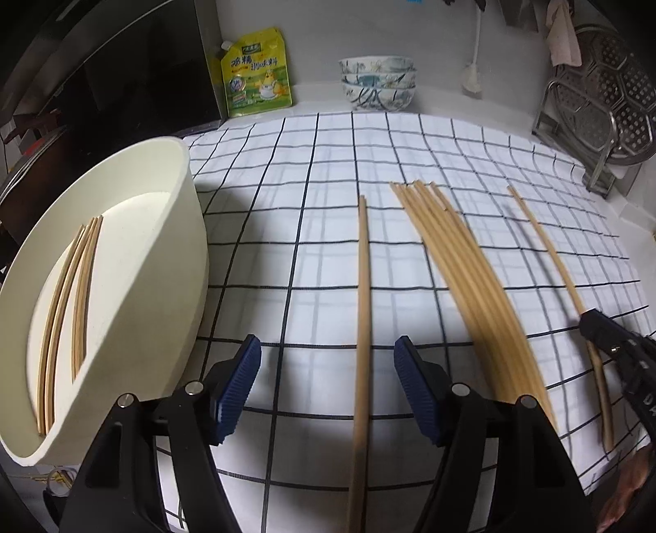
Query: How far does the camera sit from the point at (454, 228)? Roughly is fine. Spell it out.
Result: Eighteen centimetres.
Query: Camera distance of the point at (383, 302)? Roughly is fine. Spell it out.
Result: Fifteen centimetres.
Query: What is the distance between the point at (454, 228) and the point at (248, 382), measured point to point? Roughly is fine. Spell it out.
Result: Eighteen centimetres.
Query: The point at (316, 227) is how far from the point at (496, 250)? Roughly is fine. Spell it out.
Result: Fifteen centimetres.
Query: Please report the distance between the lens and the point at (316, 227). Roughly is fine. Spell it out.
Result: Nineteen centimetres.
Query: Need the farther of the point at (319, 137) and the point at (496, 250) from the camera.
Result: The point at (319, 137).
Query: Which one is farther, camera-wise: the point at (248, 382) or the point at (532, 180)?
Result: The point at (532, 180).
